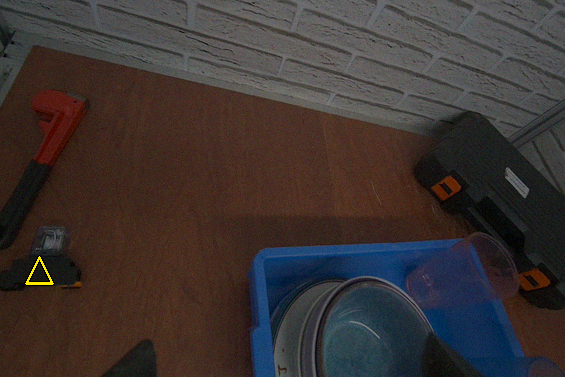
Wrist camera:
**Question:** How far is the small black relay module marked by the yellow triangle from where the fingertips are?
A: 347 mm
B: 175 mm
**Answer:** A

